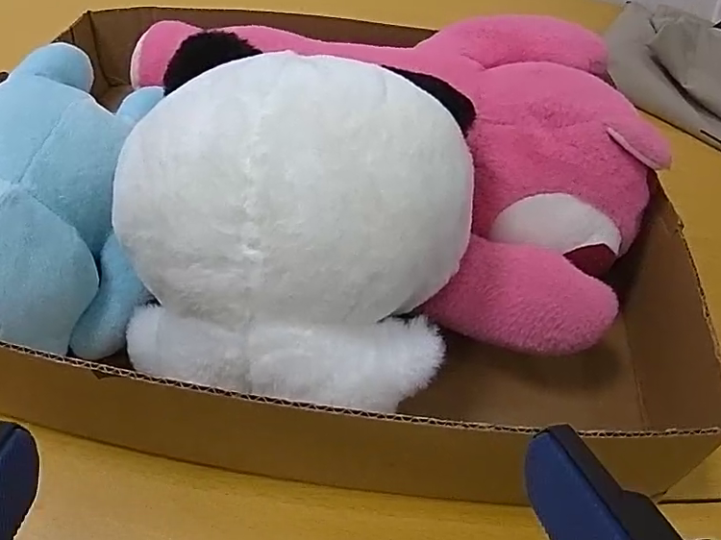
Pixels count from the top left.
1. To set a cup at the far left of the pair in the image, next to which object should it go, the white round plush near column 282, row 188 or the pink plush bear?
the white round plush
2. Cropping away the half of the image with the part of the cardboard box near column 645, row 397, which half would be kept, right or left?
left
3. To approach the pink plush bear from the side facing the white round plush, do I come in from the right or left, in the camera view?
left
